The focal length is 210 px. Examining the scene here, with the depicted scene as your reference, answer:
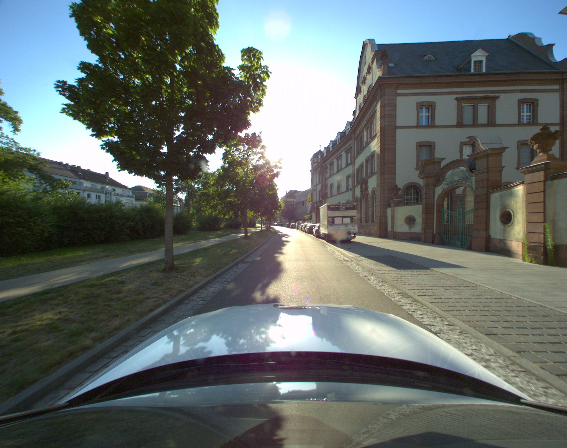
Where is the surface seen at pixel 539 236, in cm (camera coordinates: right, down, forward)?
(881, 46, 740)

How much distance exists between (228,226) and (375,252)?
2939 cm

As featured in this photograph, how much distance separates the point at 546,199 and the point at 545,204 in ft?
0.60

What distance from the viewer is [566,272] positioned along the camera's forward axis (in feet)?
19.9

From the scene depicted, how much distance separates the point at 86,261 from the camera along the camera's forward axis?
7.73 metres

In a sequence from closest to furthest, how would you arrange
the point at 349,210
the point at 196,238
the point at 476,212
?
the point at 476,212
the point at 349,210
the point at 196,238

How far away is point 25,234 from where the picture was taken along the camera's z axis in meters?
7.23

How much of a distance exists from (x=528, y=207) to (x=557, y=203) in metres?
0.73

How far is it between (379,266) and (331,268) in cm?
181

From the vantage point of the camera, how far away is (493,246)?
1025cm

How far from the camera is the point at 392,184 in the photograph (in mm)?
20562

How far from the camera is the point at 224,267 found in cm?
750

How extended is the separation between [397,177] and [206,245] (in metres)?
18.4

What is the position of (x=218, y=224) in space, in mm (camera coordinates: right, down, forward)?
(-9343, 289, 28916)

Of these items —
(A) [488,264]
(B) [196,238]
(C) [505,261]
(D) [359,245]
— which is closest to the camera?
(A) [488,264]

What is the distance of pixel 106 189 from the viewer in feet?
202

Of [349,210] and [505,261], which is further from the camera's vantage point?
[349,210]

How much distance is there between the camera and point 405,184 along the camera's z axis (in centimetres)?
2061

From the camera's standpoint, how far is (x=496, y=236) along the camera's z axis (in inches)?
395

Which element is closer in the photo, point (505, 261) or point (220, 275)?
point (220, 275)

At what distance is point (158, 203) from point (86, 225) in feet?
214

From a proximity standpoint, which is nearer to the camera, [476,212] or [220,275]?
[220,275]

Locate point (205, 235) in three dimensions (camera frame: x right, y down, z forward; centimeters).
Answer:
(-840, 126, 2170)
